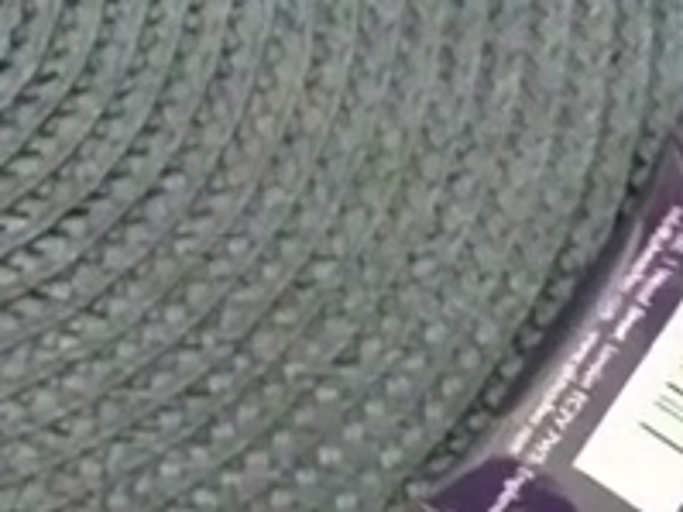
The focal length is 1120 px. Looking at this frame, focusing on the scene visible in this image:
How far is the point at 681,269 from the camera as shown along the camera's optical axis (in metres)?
0.146

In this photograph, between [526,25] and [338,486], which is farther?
[526,25]

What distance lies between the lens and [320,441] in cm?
13.5

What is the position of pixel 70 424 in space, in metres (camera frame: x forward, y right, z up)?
(0.131, -0.033, -0.020)

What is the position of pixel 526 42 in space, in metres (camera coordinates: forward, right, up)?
(0.154, 0.023, 0.027)

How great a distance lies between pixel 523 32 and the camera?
0.153 metres

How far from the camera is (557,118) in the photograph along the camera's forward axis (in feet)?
0.497

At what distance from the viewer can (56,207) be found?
0.138 metres

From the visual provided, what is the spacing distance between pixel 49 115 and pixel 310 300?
0.134 ft

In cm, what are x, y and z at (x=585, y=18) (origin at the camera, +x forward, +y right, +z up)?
(15.6, 3.0, 3.0)

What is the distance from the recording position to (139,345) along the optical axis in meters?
0.135

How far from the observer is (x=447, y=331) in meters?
0.141

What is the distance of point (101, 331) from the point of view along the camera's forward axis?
135 millimetres

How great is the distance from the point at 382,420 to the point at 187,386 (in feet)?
0.078

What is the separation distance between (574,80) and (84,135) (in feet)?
0.207

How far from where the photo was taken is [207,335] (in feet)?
0.448

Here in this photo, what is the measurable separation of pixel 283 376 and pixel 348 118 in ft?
0.113

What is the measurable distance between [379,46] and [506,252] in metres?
0.031

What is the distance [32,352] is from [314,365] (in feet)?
0.113
